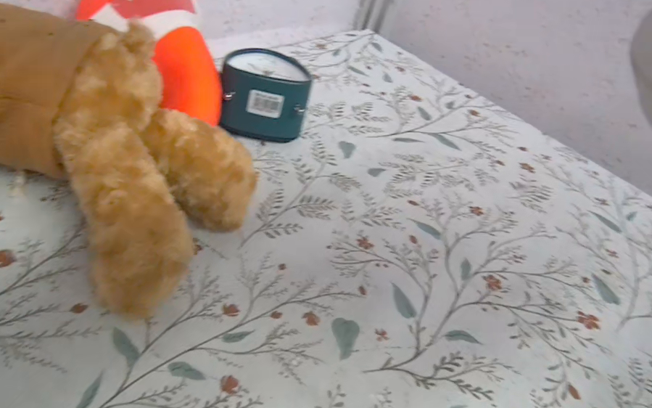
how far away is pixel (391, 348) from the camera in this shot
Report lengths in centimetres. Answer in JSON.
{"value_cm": 32.2}

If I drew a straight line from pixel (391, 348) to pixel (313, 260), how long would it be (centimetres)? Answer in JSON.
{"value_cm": 8.2}

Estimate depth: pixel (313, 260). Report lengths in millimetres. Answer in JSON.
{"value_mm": 360}

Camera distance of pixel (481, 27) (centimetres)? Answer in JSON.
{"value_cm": 75.2}

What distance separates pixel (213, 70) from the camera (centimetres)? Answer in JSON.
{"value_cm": 43.2}

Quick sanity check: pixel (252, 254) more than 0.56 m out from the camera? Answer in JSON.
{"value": false}

